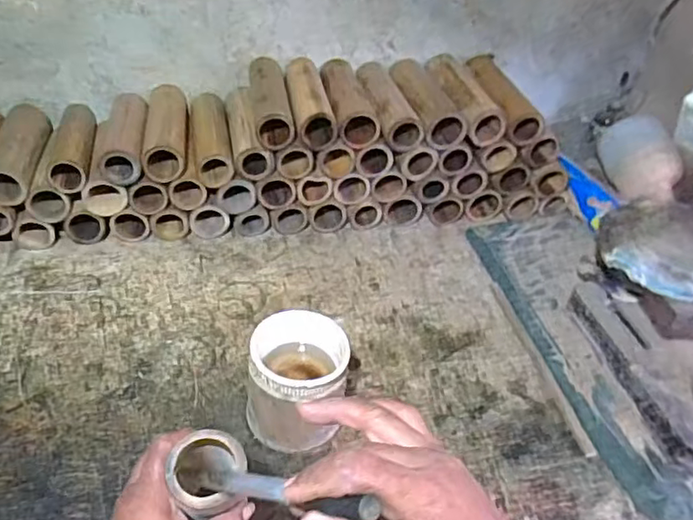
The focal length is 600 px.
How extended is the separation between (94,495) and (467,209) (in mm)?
648

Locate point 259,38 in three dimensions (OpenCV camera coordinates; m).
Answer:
(-0.129, -0.319, 0.870)

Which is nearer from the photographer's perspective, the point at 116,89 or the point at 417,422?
the point at 417,422

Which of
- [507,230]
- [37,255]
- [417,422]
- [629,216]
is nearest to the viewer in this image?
[417,422]

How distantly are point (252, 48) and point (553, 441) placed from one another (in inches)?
25.88

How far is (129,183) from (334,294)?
31.0cm

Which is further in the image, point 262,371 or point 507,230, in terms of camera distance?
point 507,230

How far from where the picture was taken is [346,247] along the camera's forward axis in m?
0.888

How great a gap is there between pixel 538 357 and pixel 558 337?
0.043 meters

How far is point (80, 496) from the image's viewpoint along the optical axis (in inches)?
22.34

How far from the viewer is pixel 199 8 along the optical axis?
2.744 feet

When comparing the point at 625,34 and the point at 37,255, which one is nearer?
the point at 37,255

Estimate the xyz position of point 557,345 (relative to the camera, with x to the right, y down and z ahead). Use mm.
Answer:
(262, 108, 768)

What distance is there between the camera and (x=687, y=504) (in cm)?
59.9

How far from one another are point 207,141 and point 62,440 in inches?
16.57

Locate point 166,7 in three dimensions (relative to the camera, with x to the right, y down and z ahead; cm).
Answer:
(-25.3, -35.1, 82.9)

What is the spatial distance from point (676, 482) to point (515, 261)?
35.4cm

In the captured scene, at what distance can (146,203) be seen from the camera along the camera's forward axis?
84.1 cm

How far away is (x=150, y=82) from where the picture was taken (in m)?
0.885

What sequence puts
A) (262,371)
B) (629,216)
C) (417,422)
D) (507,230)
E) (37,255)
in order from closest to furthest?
(417,422) < (262,371) < (629,216) < (37,255) < (507,230)

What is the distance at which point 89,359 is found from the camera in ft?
2.253

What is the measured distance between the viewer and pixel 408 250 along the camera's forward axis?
89.2cm

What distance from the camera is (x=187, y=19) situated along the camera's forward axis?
841 millimetres
